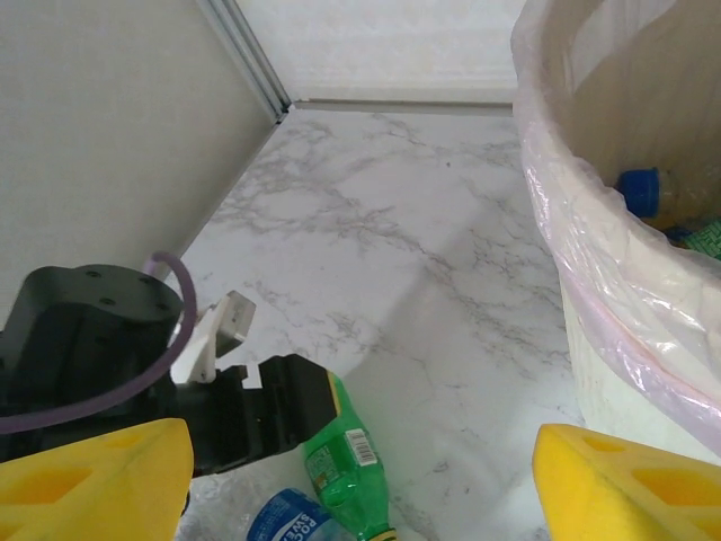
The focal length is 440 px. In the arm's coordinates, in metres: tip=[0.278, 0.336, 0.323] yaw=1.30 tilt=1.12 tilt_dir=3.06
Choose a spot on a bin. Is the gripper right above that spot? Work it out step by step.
Bin: at (586, 242)
Where the gripper would land: below the image
Gap right in the image: about 0.057 m
Gap up in the image: about 0.051 m
Image right, in the arm's axes = (cos(yaw), sin(yaw)) = (cos(1.30), sin(1.30)) = (0.267, 0.964)
Image up, in the arm's axes = (-sin(yaw), cos(yaw)) = (-0.964, 0.267)
Move = gap right * image right + gap up * image up = 0.057 * (0.267, 0.964) + 0.051 * (-0.964, 0.267) = (-0.034, 0.069) m
Goal = tip + move = (0.278, 0.336) + (-0.034, 0.069) = (0.244, 0.405) m
Length of the move = sqrt((-0.034)^2 + 0.069^2) = 0.077 m
Lined up (within 0.02 m)? 0.077 >= 0.02, so no
